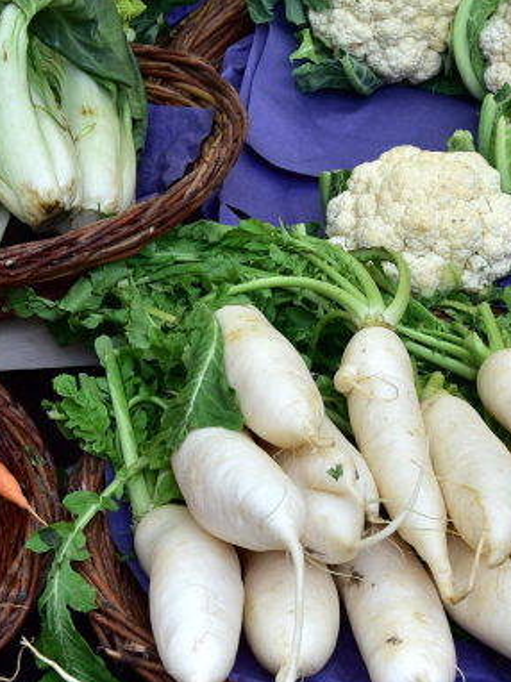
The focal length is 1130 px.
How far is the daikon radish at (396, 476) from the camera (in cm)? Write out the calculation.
Edge pixels: (356, 331), (457, 594)
Actual size ≈ 40.8 cm
Size in the image = sqrt((457 - 356)^2 + (594 - 331)^2) = 282 px
Depth = focal length * actual size / size in the image = 1130 * 40.8 / 282 = 163.5 cm
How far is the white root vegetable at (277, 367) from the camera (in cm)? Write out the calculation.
Edge pixels: (239, 305), (298, 447)
Actual size ≈ 22.4 cm
Size in the image = sqrt((298 - 239)^2 + (447 - 305)^2) = 154 px
Depth = focal length * actual size / size in the image = 1130 * 22.4 / 154 = 164.4 cm
